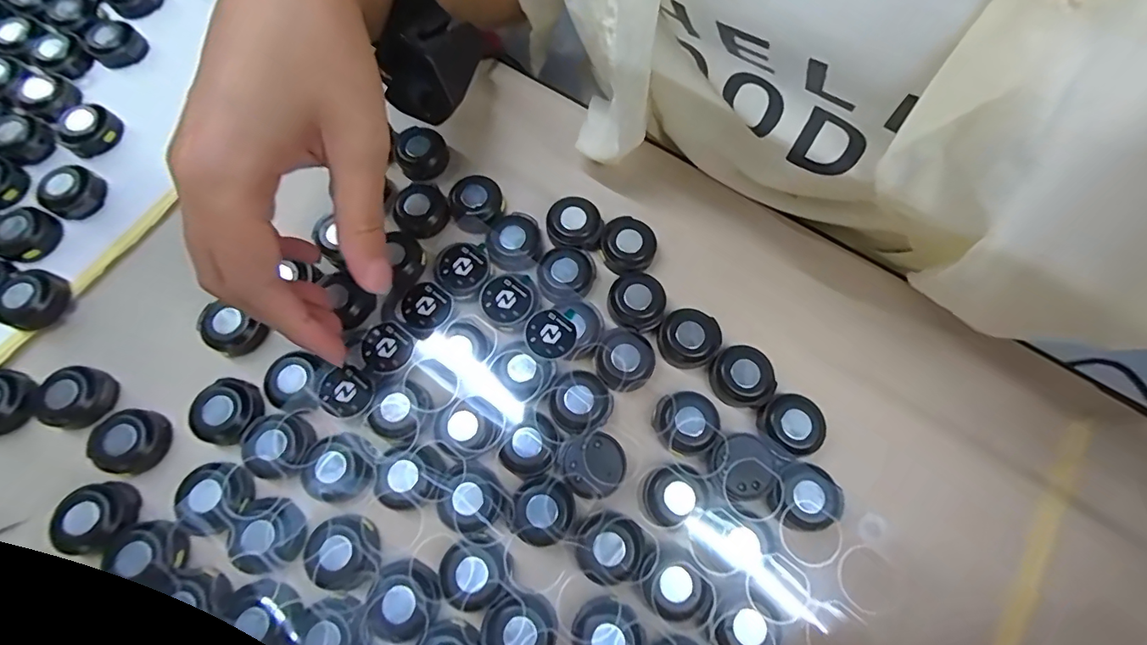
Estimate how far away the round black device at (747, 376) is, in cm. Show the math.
Edges: (708, 377), (775, 377)
True size ≈ 3.3 cm
Size in the image = 775 - 708 = 67 px
Focal length ≈ 490 px
Depth = focal length * true size / size in the image = 490 * 3.3 / 67 = 24.1 cm
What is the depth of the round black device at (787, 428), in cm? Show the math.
Edges: (757, 424), (826, 425)
True size ≈ 3.3 cm
Size in the image = sqrt((826 - 757)^2 + (425 - 424)^2) = 69 px
Depth = focal length * true size / size in the image = 490 * 3.3 / 69 = 23.4 cm
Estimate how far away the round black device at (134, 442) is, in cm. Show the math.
Edges: (87, 442), (171, 442)
True size ≈ 4.0 cm
Size in the image = 171 - 87 = 84 px
Depth = focal length * true size / size in the image = 490 * 4.0 / 84 = 23.3 cm
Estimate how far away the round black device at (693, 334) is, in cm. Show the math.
Edges: (657, 338), (722, 338)
True size ≈ 3.3 cm
Size in the image = 722 - 657 = 65 px
Depth = focal length * true size / size in the image = 490 * 3.3 / 65 = 24.9 cm
